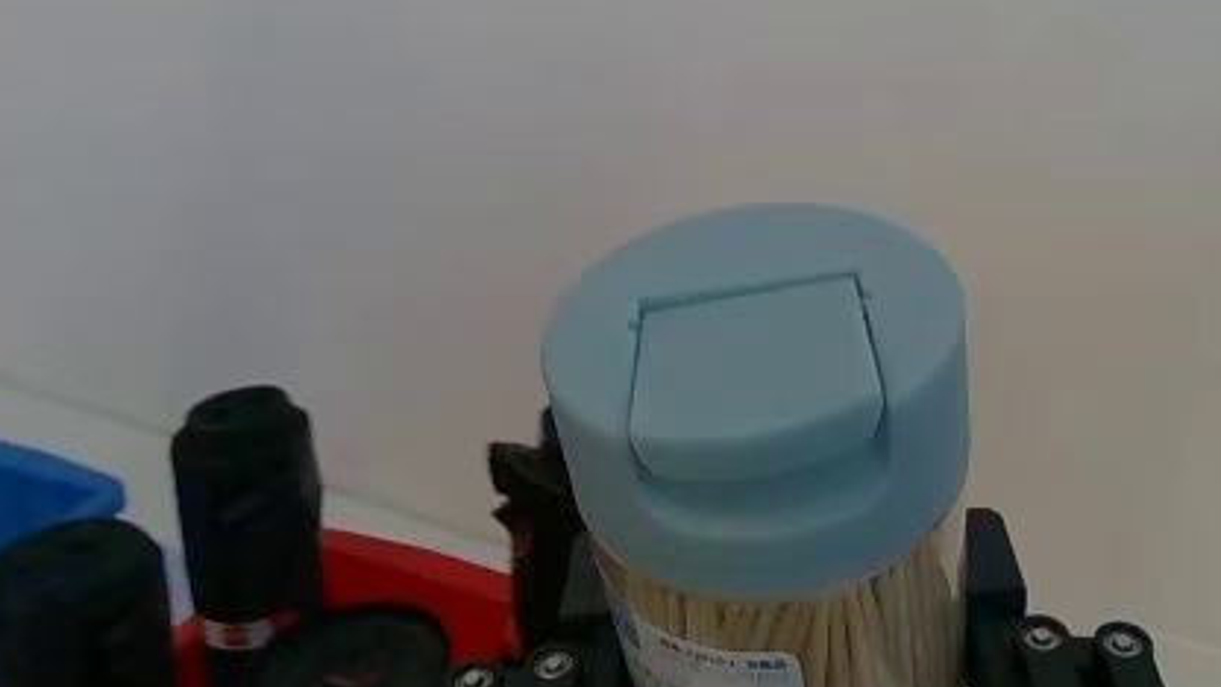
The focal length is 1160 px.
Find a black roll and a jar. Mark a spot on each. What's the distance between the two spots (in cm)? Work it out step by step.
Black roll: pixel (68, 656), depth ≈ 27.7 cm
Jar: pixel (752, 365), depth ≈ 12.0 cm
Difference in the image plane ≈ 19.1 cm
Depth difference = 27.7 - 12.0 = 15.7 cm
Total distance = sqrt(difference in the image plane^2 + depth difference^2) = sqrt(19.1^2 + 15.7^2) = 24.7 cm
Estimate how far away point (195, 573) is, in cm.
36.3
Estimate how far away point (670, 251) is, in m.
0.141
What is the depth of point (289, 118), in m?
0.533
